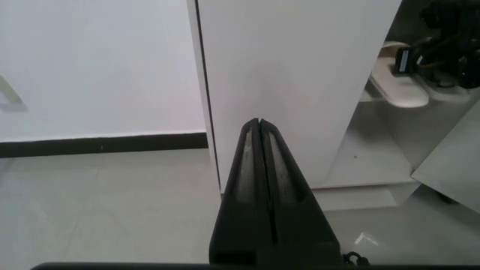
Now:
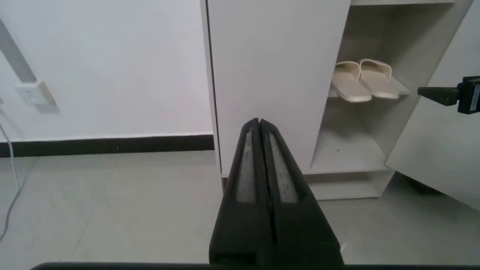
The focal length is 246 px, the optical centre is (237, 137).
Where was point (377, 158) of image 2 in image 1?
[402, 169]
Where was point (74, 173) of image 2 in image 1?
[53, 178]
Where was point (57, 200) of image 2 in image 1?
[34, 212]
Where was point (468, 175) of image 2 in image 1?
out of view
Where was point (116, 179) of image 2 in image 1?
[101, 186]
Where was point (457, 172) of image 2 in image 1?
out of view
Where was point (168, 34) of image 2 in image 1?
[150, 16]
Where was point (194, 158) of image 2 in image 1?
[189, 160]
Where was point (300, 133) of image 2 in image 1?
[316, 149]
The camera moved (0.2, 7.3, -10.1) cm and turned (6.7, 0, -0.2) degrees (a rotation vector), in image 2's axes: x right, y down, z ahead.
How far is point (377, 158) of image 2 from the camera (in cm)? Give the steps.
In image 1: (402, 169)
Lens distortion: small
Without the rotation = (402, 169) rotated by (-6.7, 0, 0.2) degrees = (406, 199)
Disparity in y = 199 - 158 = 41 px
Pixels from centre = 199 - 137 = 62 px
Depth = (focal length · move down - pixels from centre · move ahead) / disparity = (246 · 7.3 - 62 · (-10.1)) / 41 = (1795.8 - (-626.2)) / 41 = 2422 / 41 = 59.1 cm
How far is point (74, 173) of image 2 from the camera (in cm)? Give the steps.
In image 1: (53, 178)
Lens distortion: small
Without the rotation = (53, 178) rotated by (-6.7, 0, 0.2) degrees = (48, 208)
Disparity in y = 208 - 173 = 35 px
Pixels from centre = 208 - 137 = 71 px
Depth = (focal length · move down - pixels from centre · move ahead) / disparity = (246 · 7.3 - 71 · (-10.1)) / 35 = (1795.8 - (-717.1)) / 35 = 2512.9 / 35 = 71.8 cm
